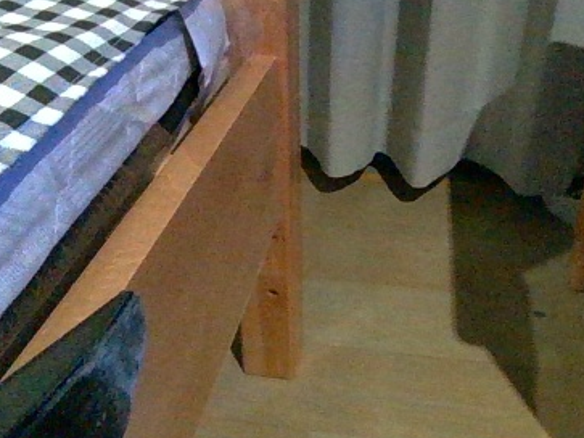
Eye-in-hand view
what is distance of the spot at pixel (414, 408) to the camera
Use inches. ~28.3in.
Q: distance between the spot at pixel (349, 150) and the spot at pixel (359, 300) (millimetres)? ~282mm.
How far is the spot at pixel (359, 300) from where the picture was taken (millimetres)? ~871mm.
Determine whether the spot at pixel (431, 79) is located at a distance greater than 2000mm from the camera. No.
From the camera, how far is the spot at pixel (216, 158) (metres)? ~0.378m.
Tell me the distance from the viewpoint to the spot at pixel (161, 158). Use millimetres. ~379mm.
